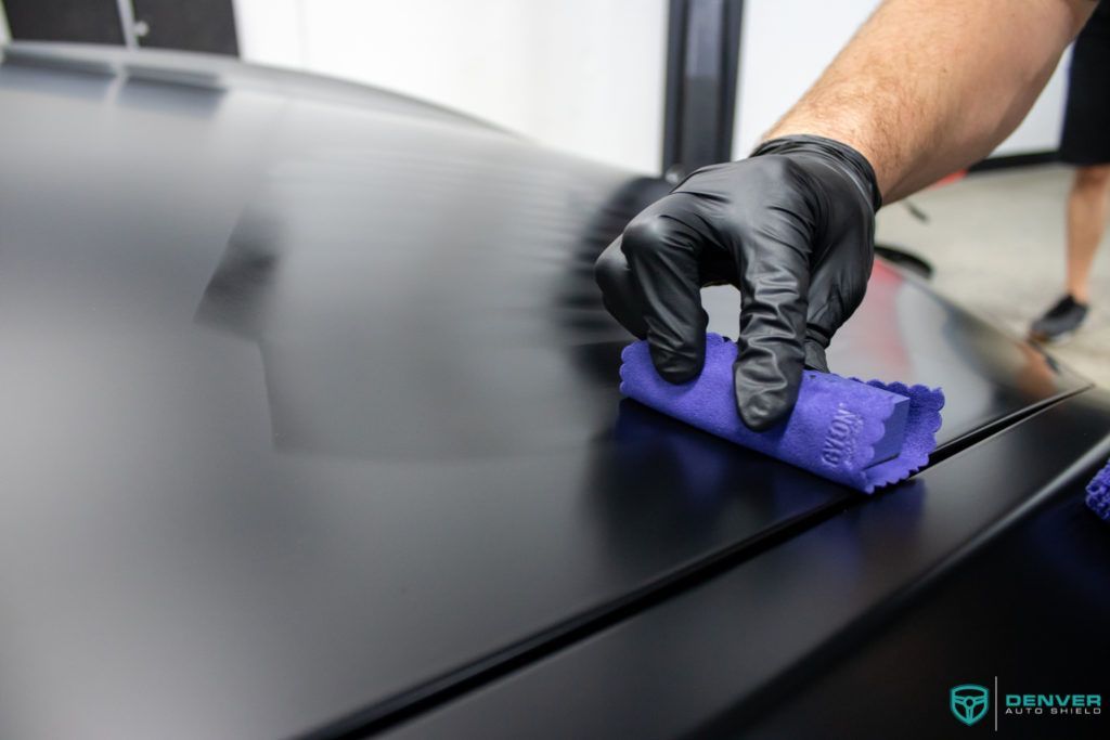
[request] What's the minimum gripper opening that fits around the black nitrile glove, in mm? Roughly is fine.
[reply] The physical width of the black nitrile glove comes out to 95 millimetres.
[request] Measure longest side of the folded microfiber cloth at pixel (816, 420). [mm] Roughly is fine.
[reply] At its longest, the folded microfiber cloth at pixel (816, 420) measures roughly 98 millimetres.
[request] Please give distance of the black nitrile glove at pixel (758, 252) from the folded microfiber cloth at pixel (816, 420). [mm] Roughly is fine.
[reply] A string stretched from the black nitrile glove at pixel (758, 252) to the folded microfiber cloth at pixel (816, 420) would measure 65 millimetres.
